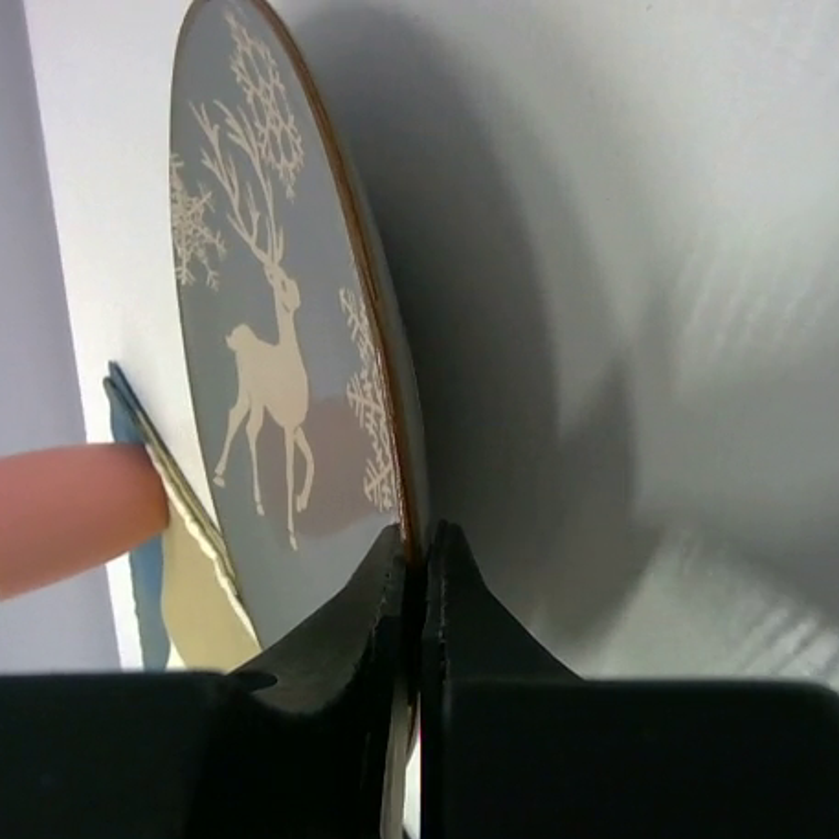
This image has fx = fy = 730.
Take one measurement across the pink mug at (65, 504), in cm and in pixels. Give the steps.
Actual span ≈ 7.7 cm
Opposite edges: (48, 450), (87, 568)
Apparent span = √((87 − 48)² + (568 − 450)²) = 124 px
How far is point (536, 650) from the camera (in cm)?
8.3
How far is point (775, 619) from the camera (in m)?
0.122
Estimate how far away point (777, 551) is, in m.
0.119
